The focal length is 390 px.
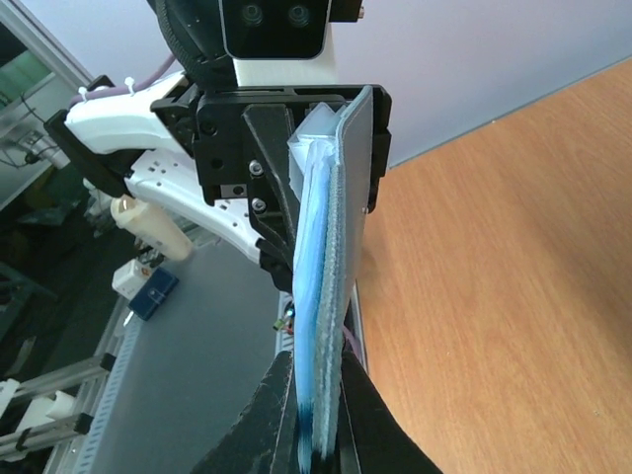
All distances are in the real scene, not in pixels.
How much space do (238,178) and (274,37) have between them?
68mm

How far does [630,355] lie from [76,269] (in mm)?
3953

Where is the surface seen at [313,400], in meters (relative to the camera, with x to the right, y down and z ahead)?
(0.000, 0.031, 0.072)

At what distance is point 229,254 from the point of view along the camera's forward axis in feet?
2.561

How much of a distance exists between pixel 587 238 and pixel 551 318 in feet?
0.355

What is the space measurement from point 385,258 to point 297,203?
0.437 m

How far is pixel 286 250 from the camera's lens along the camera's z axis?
0.160 m

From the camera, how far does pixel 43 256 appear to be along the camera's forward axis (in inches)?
155.43

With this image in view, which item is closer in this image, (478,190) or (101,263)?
(478,190)

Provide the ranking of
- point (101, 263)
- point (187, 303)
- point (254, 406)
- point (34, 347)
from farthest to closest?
1. point (101, 263)
2. point (34, 347)
3. point (187, 303)
4. point (254, 406)

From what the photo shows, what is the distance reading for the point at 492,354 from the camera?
1.322 feet

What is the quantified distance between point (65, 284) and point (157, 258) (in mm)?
3079

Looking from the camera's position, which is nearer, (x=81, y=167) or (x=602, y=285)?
(x=602, y=285)

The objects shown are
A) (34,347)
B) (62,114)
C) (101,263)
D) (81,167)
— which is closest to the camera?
(62,114)

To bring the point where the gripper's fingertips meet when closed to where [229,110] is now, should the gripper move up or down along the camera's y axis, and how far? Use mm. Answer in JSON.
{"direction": "up", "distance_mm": 89}

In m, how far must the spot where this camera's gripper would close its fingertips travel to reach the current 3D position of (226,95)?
0.137

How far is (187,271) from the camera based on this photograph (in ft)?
2.696

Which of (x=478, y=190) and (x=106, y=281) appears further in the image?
(x=106, y=281)

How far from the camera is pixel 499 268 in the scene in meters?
0.462

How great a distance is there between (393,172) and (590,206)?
0.308m

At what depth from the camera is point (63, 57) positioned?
619 mm

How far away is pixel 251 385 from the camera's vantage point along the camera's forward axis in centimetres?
53.6

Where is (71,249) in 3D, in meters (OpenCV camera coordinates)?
(-2.418, 0.152, 3.852)

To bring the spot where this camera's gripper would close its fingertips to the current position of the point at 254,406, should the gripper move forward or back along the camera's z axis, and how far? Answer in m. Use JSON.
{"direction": "back", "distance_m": 0.031}

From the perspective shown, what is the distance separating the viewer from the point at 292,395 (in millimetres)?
69

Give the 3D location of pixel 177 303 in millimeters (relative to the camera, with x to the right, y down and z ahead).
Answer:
(-268, 137, 763)

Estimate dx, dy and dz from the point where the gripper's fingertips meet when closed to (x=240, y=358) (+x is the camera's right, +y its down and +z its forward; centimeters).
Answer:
(-11.0, 15.3, 48.5)
